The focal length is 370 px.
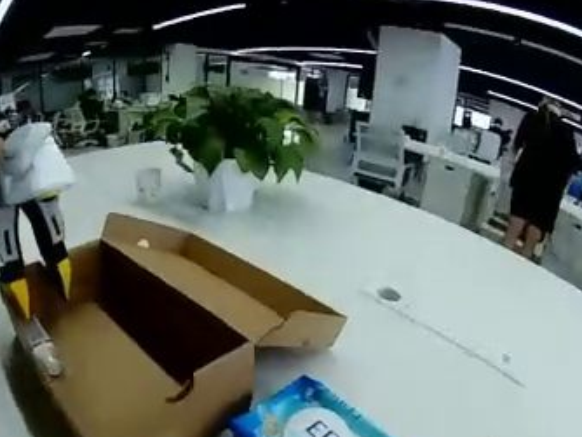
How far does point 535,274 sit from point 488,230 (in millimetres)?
2322

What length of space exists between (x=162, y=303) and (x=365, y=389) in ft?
0.785

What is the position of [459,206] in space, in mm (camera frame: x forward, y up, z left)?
(3004, 187, -1458)

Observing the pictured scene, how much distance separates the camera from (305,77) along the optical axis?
636.3 centimetres

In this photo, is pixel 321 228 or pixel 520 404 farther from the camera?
pixel 321 228

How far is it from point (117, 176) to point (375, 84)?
522.7cm

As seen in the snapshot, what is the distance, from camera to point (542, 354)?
477 mm

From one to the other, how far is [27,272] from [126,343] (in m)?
0.159

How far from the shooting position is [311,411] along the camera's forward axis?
0.284 meters

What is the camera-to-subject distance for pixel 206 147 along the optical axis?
700mm

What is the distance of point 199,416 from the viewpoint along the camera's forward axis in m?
0.252

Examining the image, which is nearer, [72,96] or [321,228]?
[321,228]

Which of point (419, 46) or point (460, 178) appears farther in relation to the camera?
point (419, 46)

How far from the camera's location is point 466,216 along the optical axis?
3090 mm

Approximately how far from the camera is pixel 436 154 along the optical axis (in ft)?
10.314

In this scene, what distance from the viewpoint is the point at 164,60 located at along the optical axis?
6.365 m

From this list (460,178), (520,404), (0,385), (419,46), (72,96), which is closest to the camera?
(0,385)

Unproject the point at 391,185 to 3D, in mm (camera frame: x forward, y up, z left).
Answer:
(3370, 342, -929)

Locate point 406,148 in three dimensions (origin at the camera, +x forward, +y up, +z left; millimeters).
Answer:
(3316, 696, -1077)

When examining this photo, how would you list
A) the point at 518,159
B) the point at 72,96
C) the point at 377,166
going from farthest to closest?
the point at 72,96, the point at 377,166, the point at 518,159

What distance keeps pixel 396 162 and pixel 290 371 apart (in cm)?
315.7

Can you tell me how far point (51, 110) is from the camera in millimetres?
5369

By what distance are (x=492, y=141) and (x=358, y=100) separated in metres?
2.329
